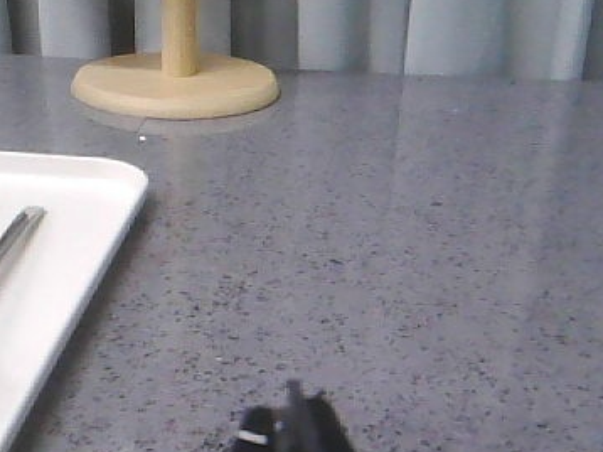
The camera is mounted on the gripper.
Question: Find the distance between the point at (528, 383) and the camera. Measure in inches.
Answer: It's about 11.2 inches away.

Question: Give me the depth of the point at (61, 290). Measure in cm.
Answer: Depth: 32.8 centimeters.

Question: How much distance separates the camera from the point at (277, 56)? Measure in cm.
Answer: Looks like 72.3 centimeters.

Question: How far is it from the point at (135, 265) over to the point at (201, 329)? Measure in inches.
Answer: About 2.4 inches, straight-line.

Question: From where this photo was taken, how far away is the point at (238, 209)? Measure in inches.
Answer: That's 16.3 inches.

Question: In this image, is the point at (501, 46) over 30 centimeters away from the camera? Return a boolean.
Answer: True

